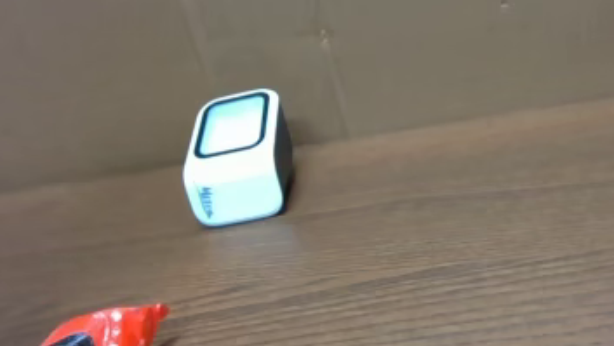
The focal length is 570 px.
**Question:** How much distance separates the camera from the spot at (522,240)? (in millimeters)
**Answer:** 403 millimeters.

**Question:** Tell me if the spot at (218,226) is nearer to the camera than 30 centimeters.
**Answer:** No.

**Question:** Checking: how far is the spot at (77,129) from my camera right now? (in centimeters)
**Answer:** 77 centimeters.

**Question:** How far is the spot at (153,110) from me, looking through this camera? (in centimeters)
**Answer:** 72 centimeters.

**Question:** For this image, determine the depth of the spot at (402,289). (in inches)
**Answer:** 16 inches.

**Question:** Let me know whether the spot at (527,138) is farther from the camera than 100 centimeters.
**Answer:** No.

